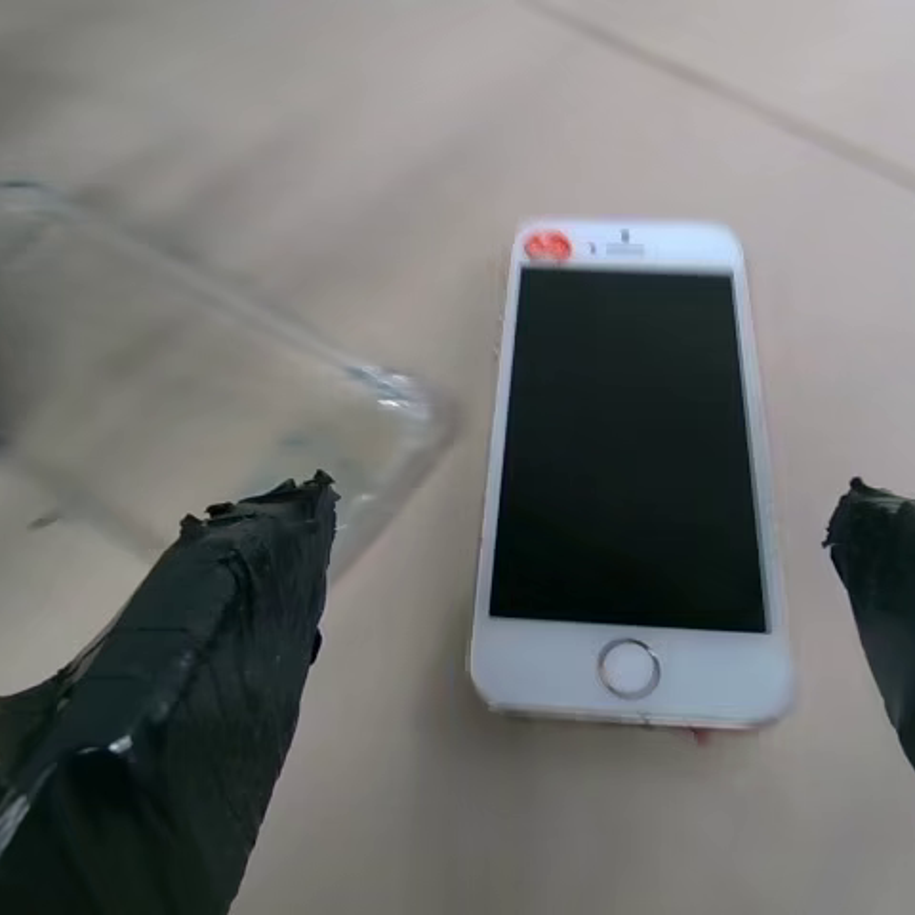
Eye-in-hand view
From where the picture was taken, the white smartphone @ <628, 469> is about 0.147 meters away.
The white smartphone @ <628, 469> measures 0.054 meters across.
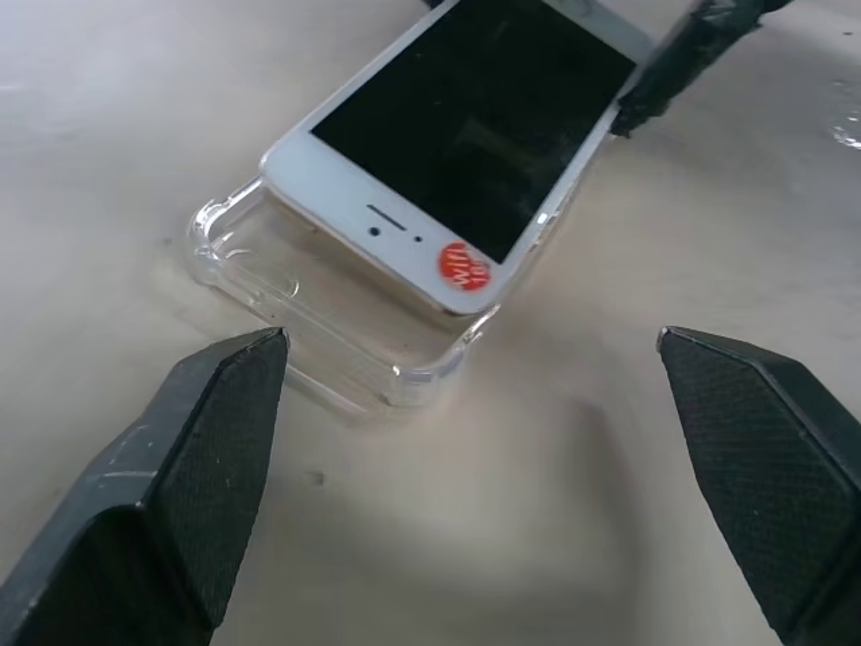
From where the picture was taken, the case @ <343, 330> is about 0.110 meters away.
